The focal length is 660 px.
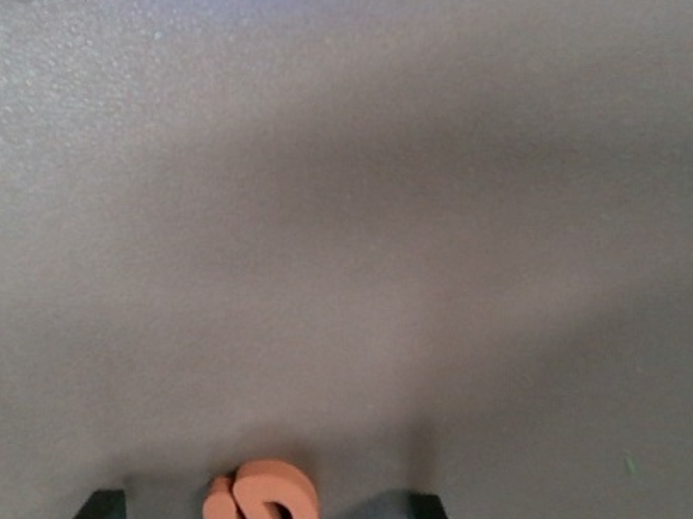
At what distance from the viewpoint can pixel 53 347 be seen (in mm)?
145

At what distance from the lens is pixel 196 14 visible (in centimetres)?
13.0

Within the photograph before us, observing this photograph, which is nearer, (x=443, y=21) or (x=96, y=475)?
(x=443, y=21)

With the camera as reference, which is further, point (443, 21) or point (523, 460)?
point (523, 460)

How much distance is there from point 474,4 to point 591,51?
1.00 inches

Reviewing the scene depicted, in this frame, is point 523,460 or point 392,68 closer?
point 392,68

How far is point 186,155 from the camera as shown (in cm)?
13.6

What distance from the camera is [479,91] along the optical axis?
0.14 m

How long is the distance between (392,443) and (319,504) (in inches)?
0.94

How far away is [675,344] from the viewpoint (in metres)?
0.15

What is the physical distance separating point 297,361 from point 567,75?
0.270ft

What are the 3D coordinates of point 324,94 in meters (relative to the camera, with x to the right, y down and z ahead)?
(-0.005, -0.033, 0.134)

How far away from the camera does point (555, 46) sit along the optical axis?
134 millimetres

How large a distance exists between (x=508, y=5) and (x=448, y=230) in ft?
0.15

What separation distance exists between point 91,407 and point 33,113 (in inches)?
2.63

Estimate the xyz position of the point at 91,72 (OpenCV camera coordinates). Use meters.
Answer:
(-0.052, -0.038, 0.132)

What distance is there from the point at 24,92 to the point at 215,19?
0.04 meters

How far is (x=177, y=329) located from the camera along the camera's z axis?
145 millimetres

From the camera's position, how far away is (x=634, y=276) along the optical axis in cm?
14.5

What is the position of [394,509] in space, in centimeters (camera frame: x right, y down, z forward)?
(1.1, 6.0, 15.7)

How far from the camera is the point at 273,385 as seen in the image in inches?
5.86
